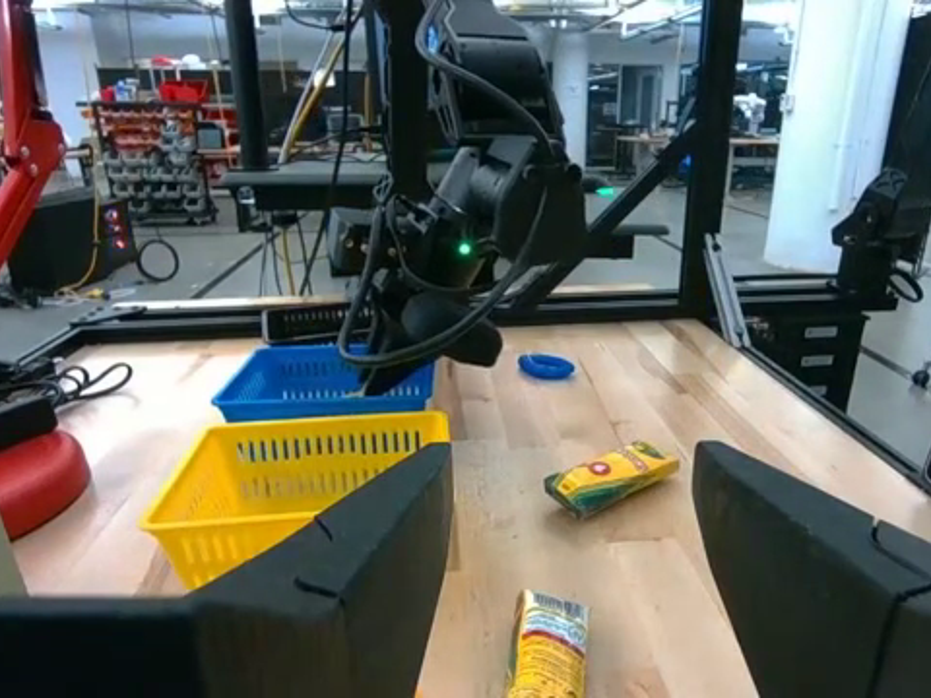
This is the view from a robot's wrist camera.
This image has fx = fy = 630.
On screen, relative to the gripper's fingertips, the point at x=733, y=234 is higher.
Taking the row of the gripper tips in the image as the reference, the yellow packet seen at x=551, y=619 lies below it.
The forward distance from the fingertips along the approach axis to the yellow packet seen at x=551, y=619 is 13 centimeters.
